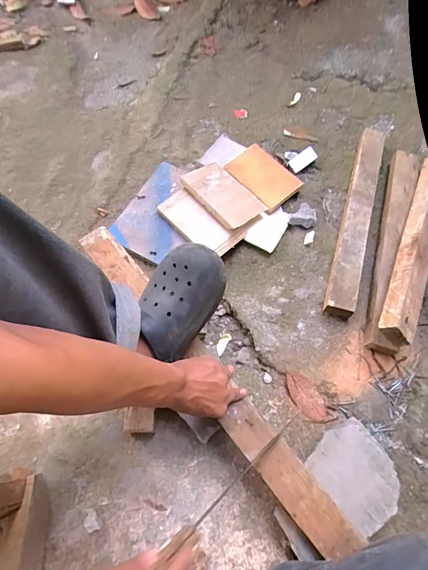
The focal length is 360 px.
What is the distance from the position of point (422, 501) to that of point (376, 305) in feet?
1.11

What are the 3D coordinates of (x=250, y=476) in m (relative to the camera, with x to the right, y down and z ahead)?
(0.063, 0.327, 0.616)

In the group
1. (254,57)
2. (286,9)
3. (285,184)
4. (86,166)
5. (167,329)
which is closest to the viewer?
(167,329)

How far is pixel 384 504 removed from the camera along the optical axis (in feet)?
1.74

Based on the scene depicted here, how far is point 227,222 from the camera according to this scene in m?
0.79

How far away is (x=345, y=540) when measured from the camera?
48.4cm

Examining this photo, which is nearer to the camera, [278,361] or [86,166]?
[278,361]

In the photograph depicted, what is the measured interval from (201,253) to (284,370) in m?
0.32

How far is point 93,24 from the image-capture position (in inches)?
53.93

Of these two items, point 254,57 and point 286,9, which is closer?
point 254,57

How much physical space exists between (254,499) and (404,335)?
378 mm

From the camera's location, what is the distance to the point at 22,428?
65.9cm

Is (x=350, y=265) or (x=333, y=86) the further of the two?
(x=333, y=86)

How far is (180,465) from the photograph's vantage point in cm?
62.5

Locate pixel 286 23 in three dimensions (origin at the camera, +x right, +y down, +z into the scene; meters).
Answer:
(0.260, -0.939, 1.297)

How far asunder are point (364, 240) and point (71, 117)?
34.34 inches

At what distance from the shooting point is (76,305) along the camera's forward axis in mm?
380

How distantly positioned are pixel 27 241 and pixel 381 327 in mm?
576

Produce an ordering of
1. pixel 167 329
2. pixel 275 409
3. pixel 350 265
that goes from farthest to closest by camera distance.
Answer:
pixel 350 265
pixel 275 409
pixel 167 329

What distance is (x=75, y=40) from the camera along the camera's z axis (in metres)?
1.23

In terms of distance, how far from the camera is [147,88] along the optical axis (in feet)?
3.63

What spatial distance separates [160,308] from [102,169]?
0.57m

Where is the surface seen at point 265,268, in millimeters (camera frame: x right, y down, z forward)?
(117, -37, 816)
